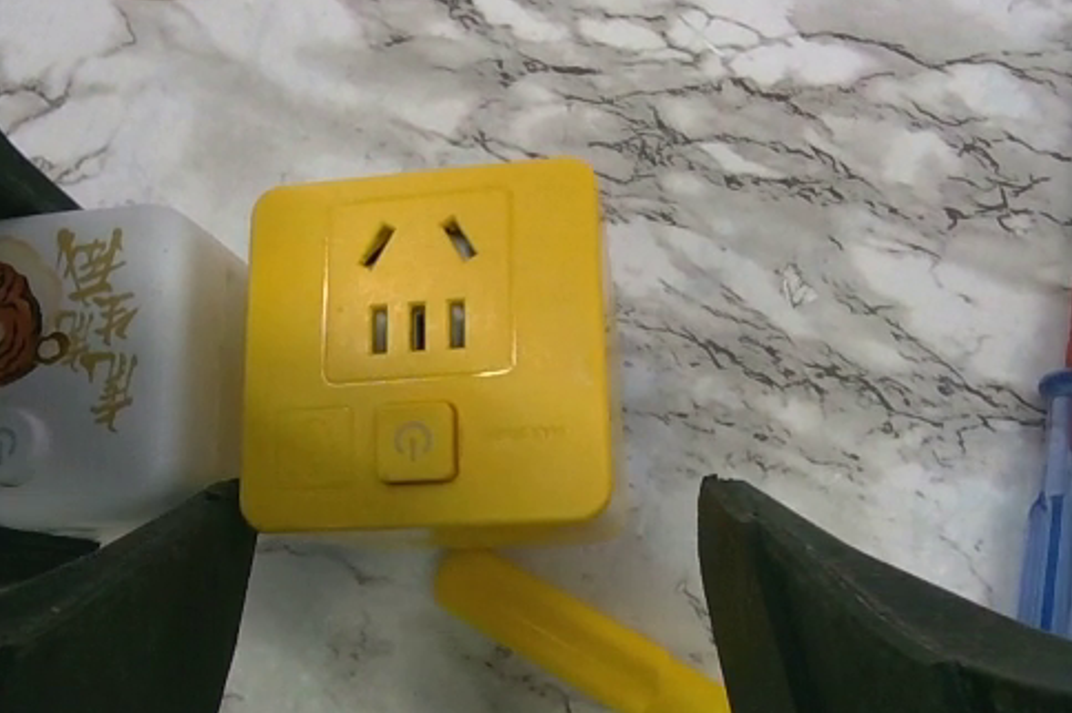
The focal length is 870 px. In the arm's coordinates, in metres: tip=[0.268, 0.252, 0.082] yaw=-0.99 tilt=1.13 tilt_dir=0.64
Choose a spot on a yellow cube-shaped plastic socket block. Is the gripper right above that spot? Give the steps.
Yellow cube-shaped plastic socket block: pixel (428, 386)
Going straight down, the gripper lands at: (477, 505)
Error right in the picture ≈ -0.004 m
Error up in the picture ≈ 0.016 m
Picture right, in the arm's axes = (cos(yaw), sin(yaw)) = (cos(-0.99), sin(-0.99)) = (0.549, -0.836)
Picture up, in the arm's axes = (-sin(yaw), cos(yaw)) = (0.836, 0.549)
Move = error right × picture right + error up × picture up = -0.004 × (0.549, -0.836) + 0.016 × (0.836, 0.549) = (0.011, 0.012) m
Goal = tip + move = (0.268, 0.252) + (0.011, 0.012) = (0.279, 0.264) m
Distance to move = √(0.011² + 0.012²) = 0.016 m
Lined up (within 0.02 m)? 0.016 < 0.02, so yes
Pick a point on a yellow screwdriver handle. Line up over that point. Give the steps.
Yellow screwdriver handle: pixel (605, 660)
Going straight down, the gripper lands at: (477, 505)
Error right in the picture ≈ 0.019 m
Error up in the picture ≈ -0.028 m
Picture right, in the arm's axes = (cos(yaw), sin(yaw)) = (cos(-0.99), sin(-0.99)) = (0.549, -0.836)
Picture up, in the arm's axes = (-sin(yaw), cos(yaw)) = (0.836, 0.549)
Move = error right × picture right + error up × picture up = 0.019 × (0.549, -0.836) + (-0.028) × (0.836, 0.549) = (-0.013, -0.031) m
Goal = tip + move = (0.268, 0.252) + (-0.013, -0.031) = (0.255, 0.221) m
Distance to move = √((-0.013)² + (-0.031)²) = 0.034 m
Lined up to begin with (within 0.02 m)? 0.034 ≥ 0.02, so no
